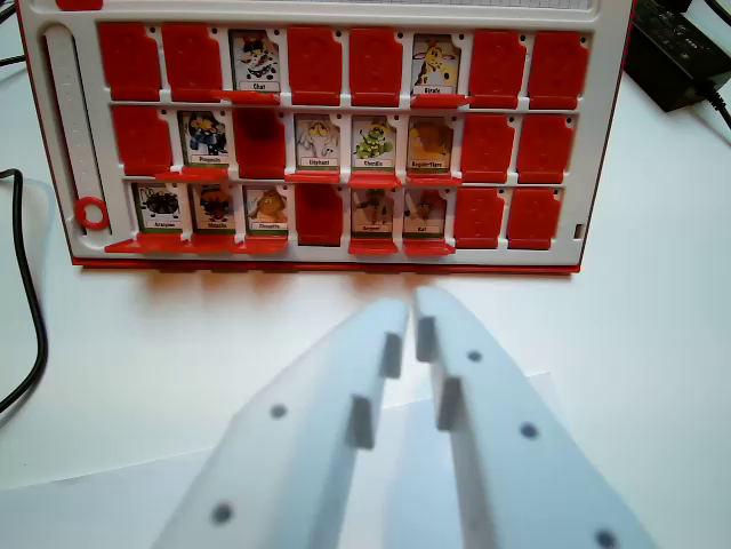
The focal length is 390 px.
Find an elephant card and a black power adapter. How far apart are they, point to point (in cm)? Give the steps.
Elephant card: pixel (319, 143), depth ~ 22.3 cm
Black power adapter: pixel (676, 48), depth ~ 29.7 cm
Difference across the image ~ 27.8 cm
Depth difference = 29.7 - 22.3 = 7.4 cm
Distance = sqrt(difference across the image**2 + depth difference**2) = sqrt(27.8**2 + 7.4**2) = 28.8 cm
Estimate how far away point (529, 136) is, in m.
0.216
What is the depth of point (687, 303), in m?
0.241
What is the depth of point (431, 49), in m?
0.204
